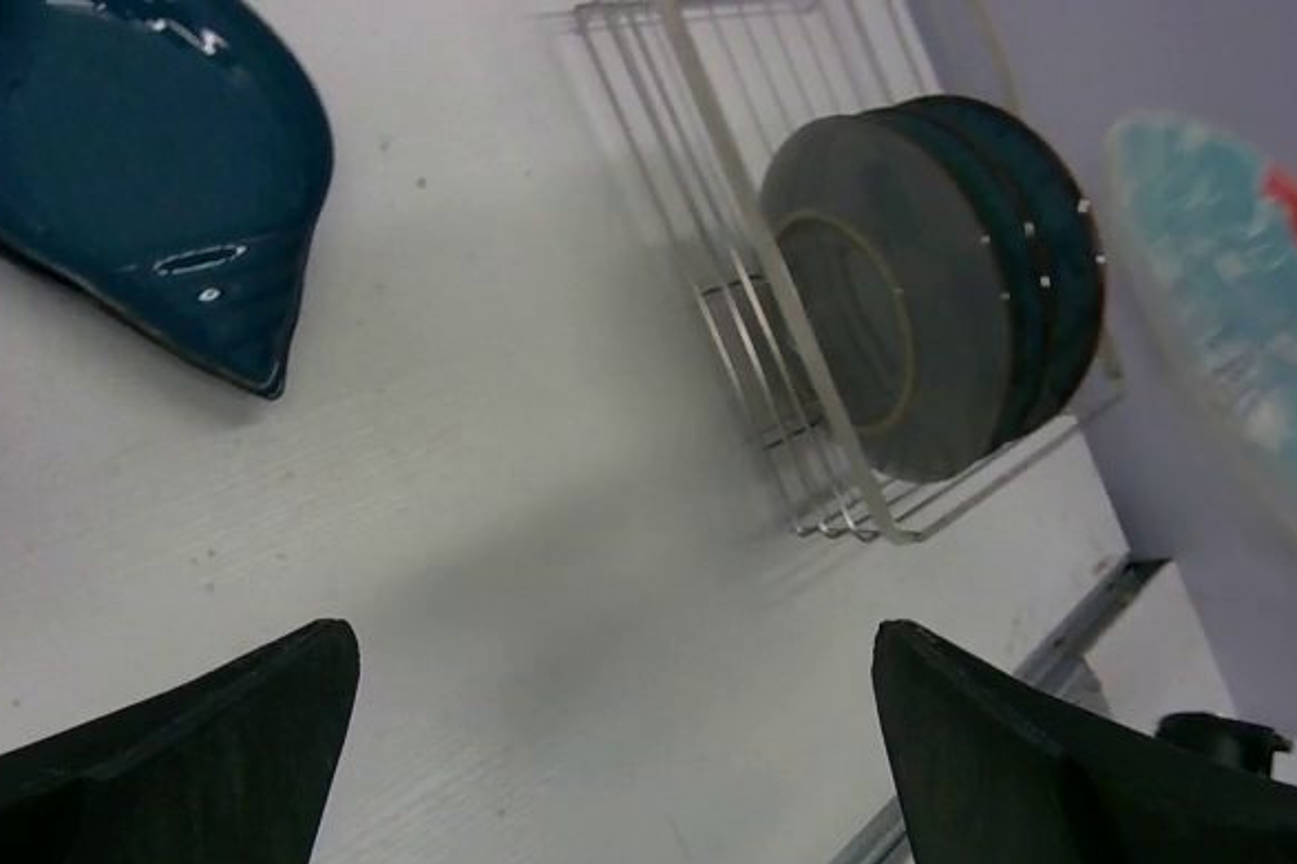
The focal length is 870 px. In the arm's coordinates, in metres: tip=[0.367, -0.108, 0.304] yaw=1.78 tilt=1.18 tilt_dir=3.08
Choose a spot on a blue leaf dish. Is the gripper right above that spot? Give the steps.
Blue leaf dish: at (131, 155)
Spot straight below the gripper: (281, 696)
Gap right in the image ≈ -0.089 m
Gap up in the image ≈ 0.226 m
Image right, in the arm's axes = (cos(yaw), sin(yaw)) = (cos(1.78), sin(1.78)) = (-0.208, 0.978)
Image up, in the arm's axes = (-sin(yaw), cos(yaw)) = (-0.978, -0.208)
Move = gap right · image right + gap up · image up = -0.089 · (-0.208, 0.978) + 0.226 · (-0.978, -0.208) = (-0.203, -0.134) m
Target = tip + move = (0.367, -0.108) + (-0.203, -0.134) = (0.164, -0.242) m
Length of the move = √((-0.203)² + (-0.134)²) = 0.243 m
Lined up (within 0.02 m)? 0.243 ≥ 0.02, so no
